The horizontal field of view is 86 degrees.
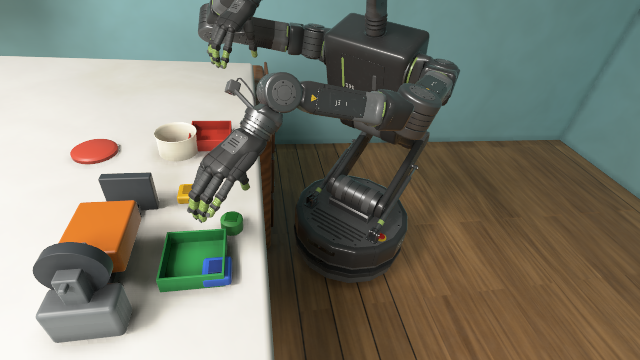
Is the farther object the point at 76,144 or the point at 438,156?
the point at 438,156

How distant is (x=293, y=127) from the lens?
2355 mm

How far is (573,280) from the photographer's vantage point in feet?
5.555

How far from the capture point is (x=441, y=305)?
1.511m

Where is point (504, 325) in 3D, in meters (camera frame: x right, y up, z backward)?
(0.789, -0.622, -1.463)

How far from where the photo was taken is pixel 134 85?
3.897ft

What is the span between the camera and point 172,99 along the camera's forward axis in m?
1.133

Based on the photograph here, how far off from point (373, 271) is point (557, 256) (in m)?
1.074

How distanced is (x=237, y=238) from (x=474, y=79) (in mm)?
2241

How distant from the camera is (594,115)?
2.582 meters

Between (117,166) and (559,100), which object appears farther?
(559,100)

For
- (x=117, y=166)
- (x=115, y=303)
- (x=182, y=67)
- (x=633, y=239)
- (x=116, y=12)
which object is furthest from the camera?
(x=633, y=239)

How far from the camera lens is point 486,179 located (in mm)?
2314

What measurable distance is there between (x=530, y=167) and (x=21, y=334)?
110.82 inches

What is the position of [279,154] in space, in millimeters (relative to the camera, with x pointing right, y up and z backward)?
(-274, 173, -2317)

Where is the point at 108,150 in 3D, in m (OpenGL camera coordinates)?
(-0.530, 0.074, -0.857)

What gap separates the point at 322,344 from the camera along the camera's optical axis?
1.325m

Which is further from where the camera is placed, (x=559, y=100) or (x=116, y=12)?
(x=559, y=100)

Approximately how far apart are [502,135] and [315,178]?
5.376 ft

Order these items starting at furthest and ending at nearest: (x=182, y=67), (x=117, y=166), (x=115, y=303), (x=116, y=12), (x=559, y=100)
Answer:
1. (x=559, y=100)
2. (x=116, y=12)
3. (x=182, y=67)
4. (x=117, y=166)
5. (x=115, y=303)

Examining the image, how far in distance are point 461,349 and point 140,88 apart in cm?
155.0

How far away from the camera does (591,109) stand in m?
2.603

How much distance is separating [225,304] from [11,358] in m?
0.293
